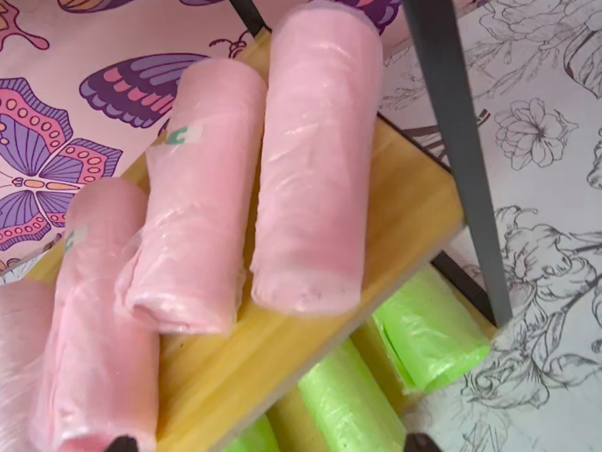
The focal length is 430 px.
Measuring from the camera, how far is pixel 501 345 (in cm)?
32.2

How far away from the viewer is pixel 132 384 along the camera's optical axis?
188 millimetres

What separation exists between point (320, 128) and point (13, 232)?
644mm

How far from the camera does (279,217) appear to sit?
17.3 cm

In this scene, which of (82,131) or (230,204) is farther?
(82,131)

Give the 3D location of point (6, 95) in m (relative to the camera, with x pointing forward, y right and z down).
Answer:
(0.461, -0.337, -0.138)

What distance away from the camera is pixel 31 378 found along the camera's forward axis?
20.9 cm

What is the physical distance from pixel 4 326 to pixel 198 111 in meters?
0.154

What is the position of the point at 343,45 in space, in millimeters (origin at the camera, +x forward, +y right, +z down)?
(195, 18, -77)

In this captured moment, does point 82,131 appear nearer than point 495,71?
No

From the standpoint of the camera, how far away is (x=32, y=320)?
0.231m

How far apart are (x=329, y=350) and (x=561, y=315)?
20.5 centimetres

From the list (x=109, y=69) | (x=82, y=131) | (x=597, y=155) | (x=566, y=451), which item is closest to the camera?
(x=566, y=451)

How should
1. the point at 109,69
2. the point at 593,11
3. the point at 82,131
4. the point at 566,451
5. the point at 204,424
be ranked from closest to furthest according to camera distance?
1. the point at 204,424
2. the point at 566,451
3. the point at 593,11
4. the point at 109,69
5. the point at 82,131

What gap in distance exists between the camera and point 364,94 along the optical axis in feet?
0.637

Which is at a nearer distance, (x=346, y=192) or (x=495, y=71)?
(x=346, y=192)

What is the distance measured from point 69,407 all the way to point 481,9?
0.480 metres

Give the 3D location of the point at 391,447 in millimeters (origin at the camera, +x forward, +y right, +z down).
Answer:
(282, 56, 131)

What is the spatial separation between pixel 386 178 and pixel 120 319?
0.140 metres

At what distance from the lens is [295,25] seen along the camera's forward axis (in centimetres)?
20.4

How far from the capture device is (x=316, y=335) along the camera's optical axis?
0.629ft

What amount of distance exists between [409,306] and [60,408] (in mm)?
219

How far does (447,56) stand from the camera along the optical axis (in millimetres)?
117
